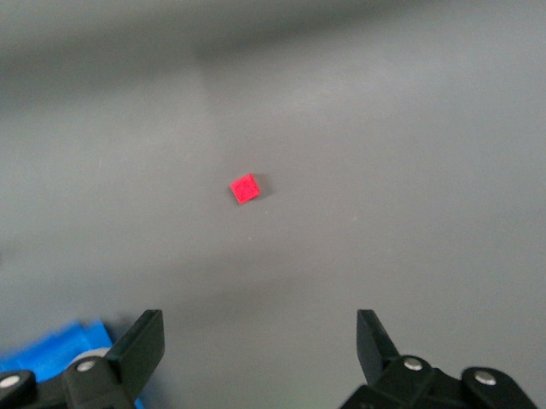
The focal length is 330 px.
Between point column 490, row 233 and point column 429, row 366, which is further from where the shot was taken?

point column 490, row 233

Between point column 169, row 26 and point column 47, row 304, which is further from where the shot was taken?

point column 47, row 304

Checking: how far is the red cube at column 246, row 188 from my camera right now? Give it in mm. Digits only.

547

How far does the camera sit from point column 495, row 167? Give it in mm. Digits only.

558

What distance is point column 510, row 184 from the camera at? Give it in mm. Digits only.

563

